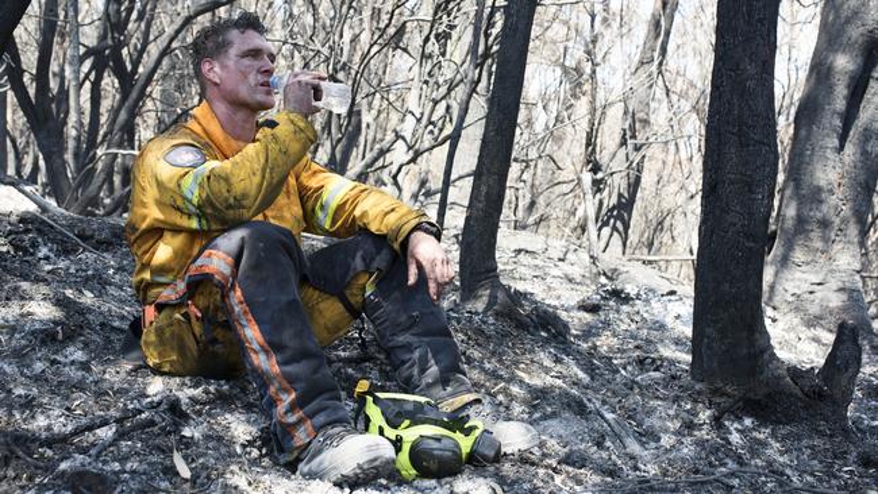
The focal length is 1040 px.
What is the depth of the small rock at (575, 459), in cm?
379.3
